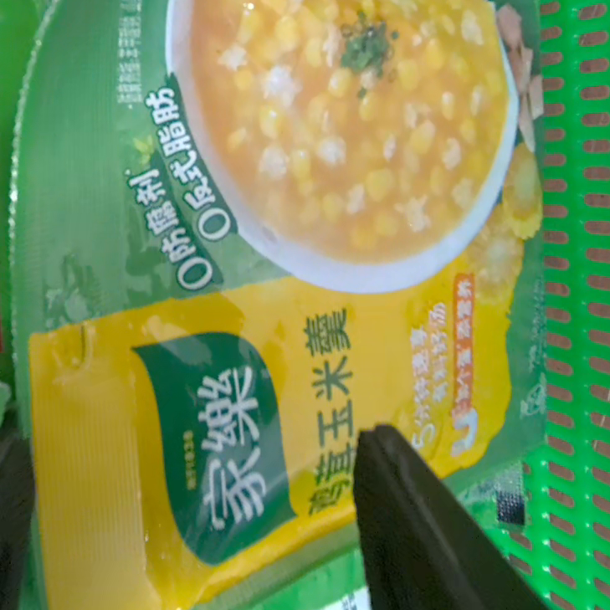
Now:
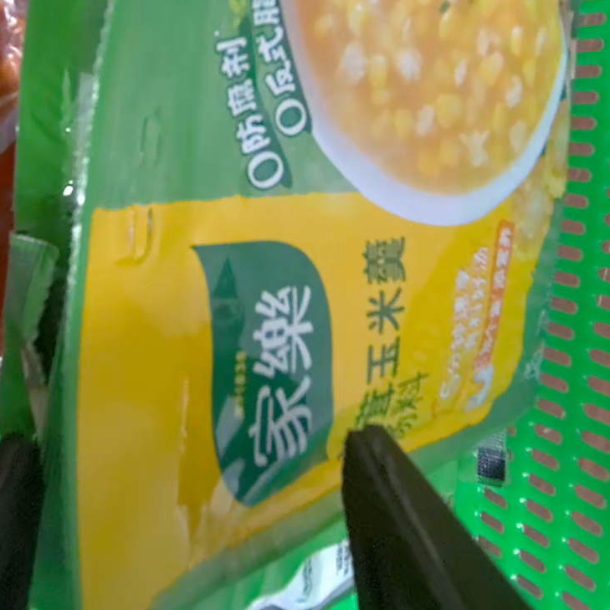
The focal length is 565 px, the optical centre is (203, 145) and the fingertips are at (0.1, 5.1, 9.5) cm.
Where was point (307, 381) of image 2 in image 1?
[257, 451]
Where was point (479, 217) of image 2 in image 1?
[430, 276]
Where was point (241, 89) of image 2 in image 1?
[160, 211]
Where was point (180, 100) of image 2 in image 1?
[99, 234]
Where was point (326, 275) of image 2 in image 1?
[267, 354]
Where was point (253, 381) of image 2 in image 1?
[203, 456]
